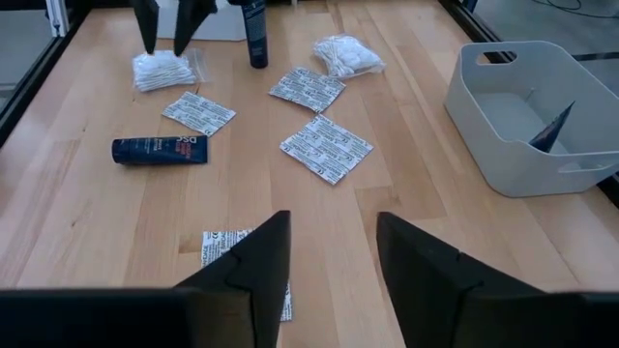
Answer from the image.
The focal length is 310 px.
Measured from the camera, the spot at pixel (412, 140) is 40.7 centimetres away.
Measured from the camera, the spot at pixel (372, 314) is 27.3 centimetres away.
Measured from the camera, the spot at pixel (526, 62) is 42.6 centimetres away.
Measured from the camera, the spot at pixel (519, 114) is 43.9 centimetres away.
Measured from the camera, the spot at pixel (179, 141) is 37.9 centimetres away.
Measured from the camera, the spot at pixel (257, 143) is 39.8 centimetres away.
